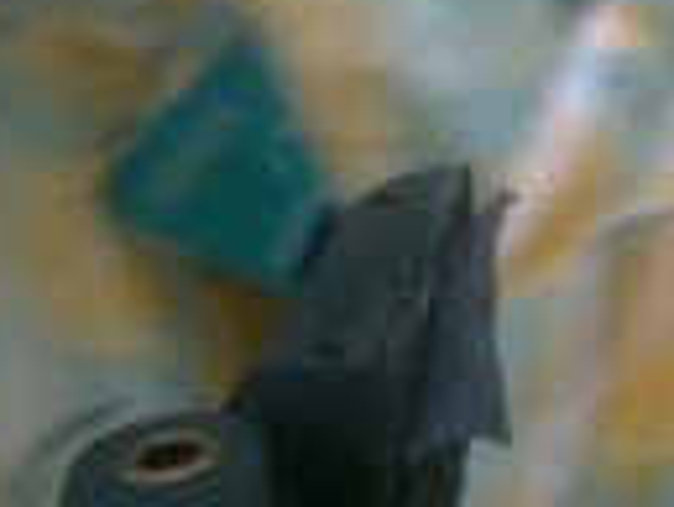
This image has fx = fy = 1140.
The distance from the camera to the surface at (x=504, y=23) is two hundred twelve millimetres.
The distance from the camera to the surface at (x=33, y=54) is two hundred fifty-six millimetres.
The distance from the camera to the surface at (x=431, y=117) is two hundred four millimetres.
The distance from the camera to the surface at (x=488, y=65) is two hundred nine millimetres.
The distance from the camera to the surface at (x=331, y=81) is two hundred four millimetres.
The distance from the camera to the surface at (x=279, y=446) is seventy-three millimetres.
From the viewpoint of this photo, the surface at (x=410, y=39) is two hundred six millimetres away.
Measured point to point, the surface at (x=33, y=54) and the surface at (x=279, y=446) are one hundred ninety-nine millimetres apart.
